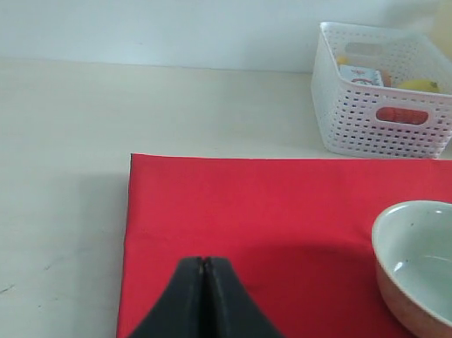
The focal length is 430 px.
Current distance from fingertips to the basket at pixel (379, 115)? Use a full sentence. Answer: From the fingertips, the distance to the basket at pixel (379, 115) comes to 39.6 cm.
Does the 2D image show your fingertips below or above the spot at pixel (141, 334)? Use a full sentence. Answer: In the 2D image, the fingertips are above the spot at pixel (141, 334).
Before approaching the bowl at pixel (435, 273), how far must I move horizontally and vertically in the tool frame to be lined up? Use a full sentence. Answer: The sideways and vertical offset from the gripper's axis to the bowl at pixel (435, 273) is 18.2 cm right and 12.1 cm down.
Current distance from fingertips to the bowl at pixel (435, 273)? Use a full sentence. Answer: From the fingertips, the distance to the bowl at pixel (435, 273) comes to 29.1 cm.
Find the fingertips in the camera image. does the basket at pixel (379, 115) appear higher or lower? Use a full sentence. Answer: The basket at pixel (379, 115) is higher in the camera image.
